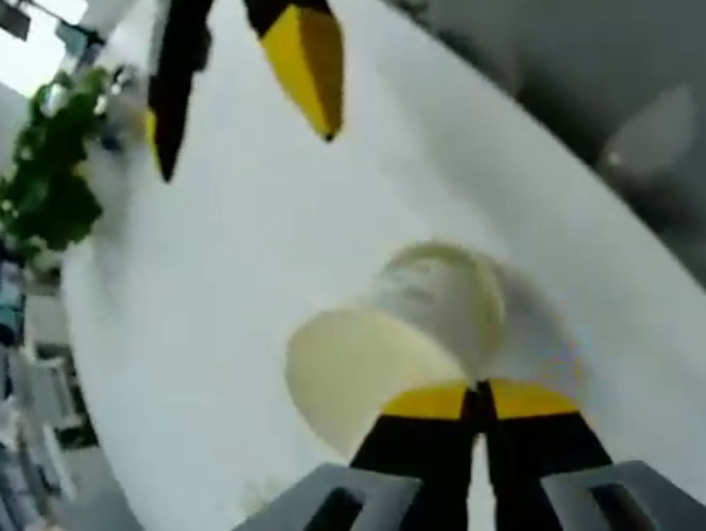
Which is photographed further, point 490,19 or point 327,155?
point 327,155

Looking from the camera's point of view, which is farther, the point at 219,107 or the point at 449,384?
the point at 219,107

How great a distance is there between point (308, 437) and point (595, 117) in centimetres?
38.4

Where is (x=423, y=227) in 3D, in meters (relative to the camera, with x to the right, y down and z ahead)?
(0.056, -0.030, 0.284)

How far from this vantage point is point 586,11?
0.556ft

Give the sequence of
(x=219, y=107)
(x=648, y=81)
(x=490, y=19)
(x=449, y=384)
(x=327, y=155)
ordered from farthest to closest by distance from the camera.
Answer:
(x=219, y=107) → (x=327, y=155) → (x=490, y=19) → (x=648, y=81) → (x=449, y=384)

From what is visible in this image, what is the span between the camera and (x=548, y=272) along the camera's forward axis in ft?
0.76

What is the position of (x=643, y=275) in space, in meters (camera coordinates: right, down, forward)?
(0.195, 0.012, 0.193)

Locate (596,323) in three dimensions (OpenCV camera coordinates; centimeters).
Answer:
(16.4, 4.5, 20.9)

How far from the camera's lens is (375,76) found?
0.33 metres

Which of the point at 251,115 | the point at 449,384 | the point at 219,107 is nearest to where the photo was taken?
the point at 449,384

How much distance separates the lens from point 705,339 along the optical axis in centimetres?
16.3

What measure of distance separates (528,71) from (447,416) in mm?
282

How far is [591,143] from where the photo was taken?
23.2 centimetres

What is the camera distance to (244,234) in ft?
1.30

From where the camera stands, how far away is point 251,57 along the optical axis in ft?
1.46

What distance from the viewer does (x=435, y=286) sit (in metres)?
0.14

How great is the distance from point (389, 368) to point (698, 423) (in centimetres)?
24.9

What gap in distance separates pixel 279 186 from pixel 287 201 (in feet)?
0.08

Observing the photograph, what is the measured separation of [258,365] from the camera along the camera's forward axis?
374 mm

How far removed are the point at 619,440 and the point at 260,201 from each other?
39.9 centimetres

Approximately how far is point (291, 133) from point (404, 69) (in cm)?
13.9

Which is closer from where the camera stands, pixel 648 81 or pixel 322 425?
pixel 322 425
